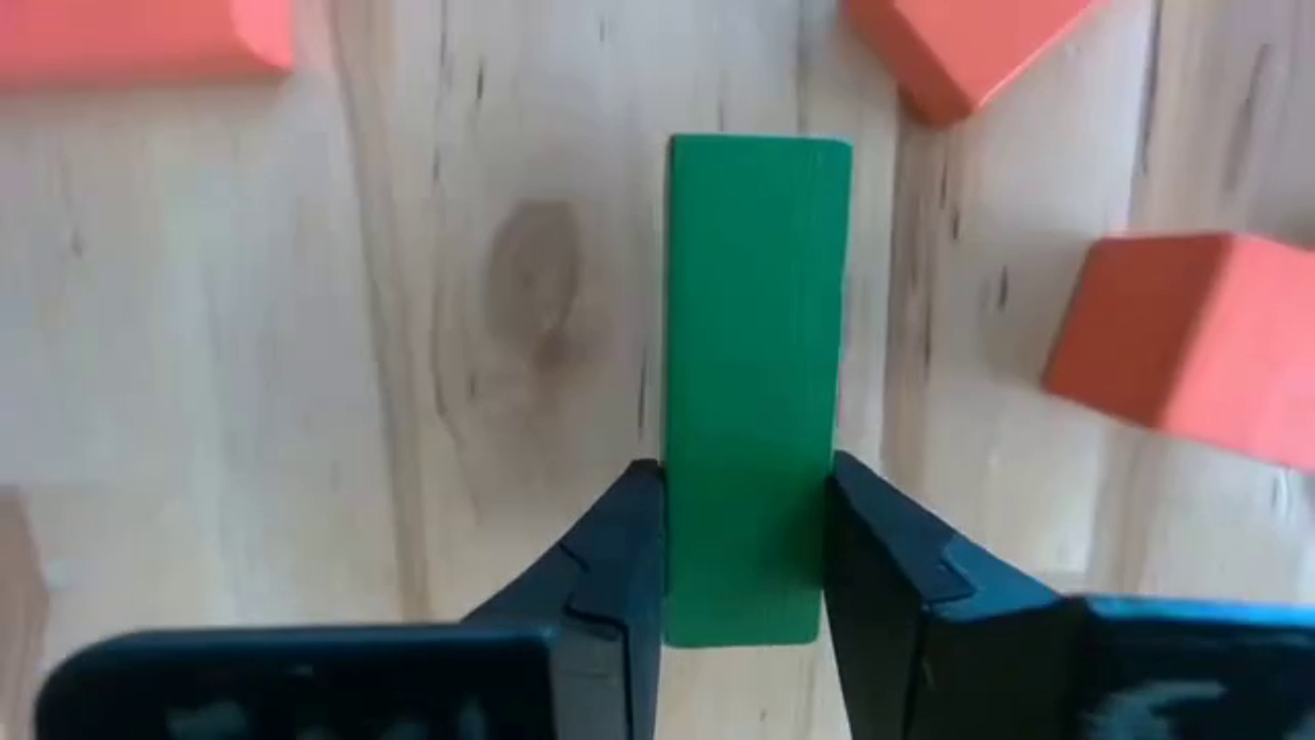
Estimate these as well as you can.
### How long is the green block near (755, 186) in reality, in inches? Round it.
3 in.

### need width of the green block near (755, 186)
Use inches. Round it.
1 in.

